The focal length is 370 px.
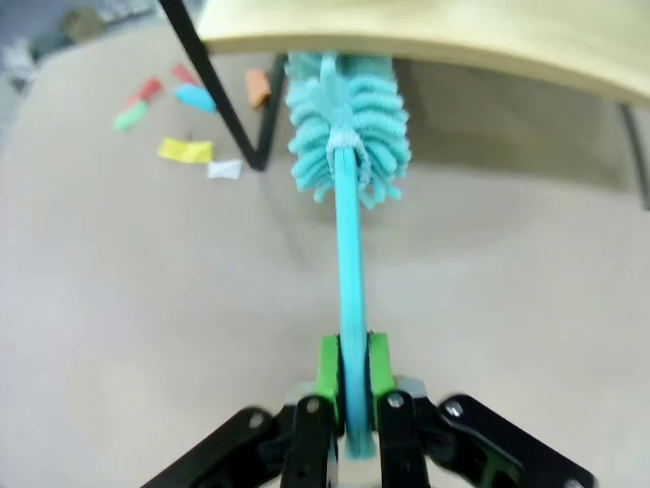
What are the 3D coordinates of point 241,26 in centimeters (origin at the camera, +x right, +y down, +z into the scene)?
(-4.3, -10.7, 15.2)

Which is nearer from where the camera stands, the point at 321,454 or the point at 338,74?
the point at 321,454

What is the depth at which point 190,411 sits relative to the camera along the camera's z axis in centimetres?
27.0

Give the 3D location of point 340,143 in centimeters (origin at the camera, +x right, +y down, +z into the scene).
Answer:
(0.5, -5.2, 17.5)

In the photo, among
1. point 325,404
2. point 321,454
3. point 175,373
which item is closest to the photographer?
point 321,454

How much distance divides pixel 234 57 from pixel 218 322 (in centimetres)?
26.6

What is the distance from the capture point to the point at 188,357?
11.02 inches

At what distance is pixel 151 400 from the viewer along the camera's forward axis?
0.894ft

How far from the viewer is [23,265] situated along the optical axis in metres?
0.305

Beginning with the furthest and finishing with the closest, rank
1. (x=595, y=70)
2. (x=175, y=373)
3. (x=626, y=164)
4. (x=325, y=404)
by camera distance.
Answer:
(x=626, y=164)
(x=175, y=373)
(x=595, y=70)
(x=325, y=404)

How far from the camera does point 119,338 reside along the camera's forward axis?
0.285 metres

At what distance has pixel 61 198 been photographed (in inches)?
12.54

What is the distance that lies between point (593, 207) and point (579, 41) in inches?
7.93

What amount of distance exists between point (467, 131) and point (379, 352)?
0.252 m

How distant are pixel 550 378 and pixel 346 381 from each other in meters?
0.227

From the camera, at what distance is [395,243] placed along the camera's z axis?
0.292 metres

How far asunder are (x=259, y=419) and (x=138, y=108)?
0.356 m

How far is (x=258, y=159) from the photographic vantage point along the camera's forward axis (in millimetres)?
296

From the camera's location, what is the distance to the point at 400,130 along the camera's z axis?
0.184 m

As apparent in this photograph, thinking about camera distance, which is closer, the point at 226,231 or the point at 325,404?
the point at 325,404

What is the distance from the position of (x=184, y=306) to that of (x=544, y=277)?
0.306 meters

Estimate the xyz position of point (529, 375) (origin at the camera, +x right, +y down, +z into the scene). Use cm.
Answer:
(16.5, 10.4, 26.4)

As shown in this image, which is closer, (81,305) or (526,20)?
(526,20)
